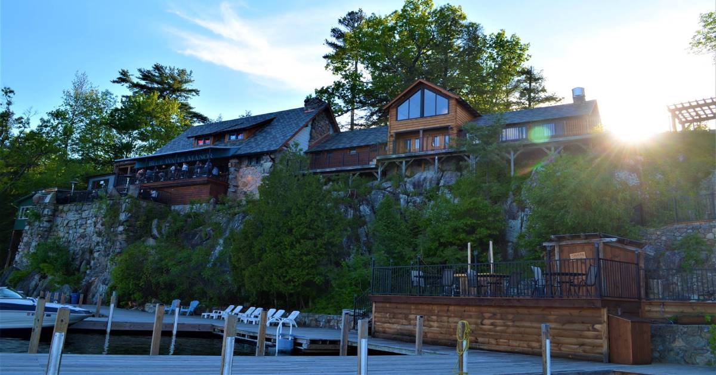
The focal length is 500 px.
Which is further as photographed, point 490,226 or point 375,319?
point 490,226

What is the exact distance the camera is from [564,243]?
48.2ft

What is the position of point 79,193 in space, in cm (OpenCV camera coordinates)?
(-2151, 44, 3834)

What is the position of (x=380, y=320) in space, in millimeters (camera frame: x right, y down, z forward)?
(775, 4501, 16750)

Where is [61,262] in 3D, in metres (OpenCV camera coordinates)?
(-20.50, 5.17, 34.28)

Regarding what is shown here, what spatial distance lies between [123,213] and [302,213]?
17.6 metres

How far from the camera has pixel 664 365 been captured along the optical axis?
11500mm

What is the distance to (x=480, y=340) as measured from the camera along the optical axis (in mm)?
13797

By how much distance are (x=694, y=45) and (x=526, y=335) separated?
32.0 metres

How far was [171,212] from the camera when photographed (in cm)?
3647

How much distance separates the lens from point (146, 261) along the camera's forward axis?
28.8 meters

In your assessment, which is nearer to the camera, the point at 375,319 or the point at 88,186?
the point at 375,319

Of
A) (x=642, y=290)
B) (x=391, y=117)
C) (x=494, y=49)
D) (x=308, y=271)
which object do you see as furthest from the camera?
(x=494, y=49)

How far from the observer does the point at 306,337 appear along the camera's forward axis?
16.2 meters

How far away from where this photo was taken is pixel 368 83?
4581 centimetres

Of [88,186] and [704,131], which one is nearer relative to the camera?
[704,131]

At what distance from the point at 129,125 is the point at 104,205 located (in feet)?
60.4

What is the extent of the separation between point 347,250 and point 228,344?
62.3ft

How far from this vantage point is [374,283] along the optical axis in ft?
58.2

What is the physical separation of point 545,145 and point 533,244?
388 inches

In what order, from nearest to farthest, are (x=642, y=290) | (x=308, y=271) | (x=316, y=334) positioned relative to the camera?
(x=642, y=290) < (x=316, y=334) < (x=308, y=271)

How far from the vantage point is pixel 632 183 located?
24.3 metres

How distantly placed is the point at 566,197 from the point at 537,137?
10.6 meters
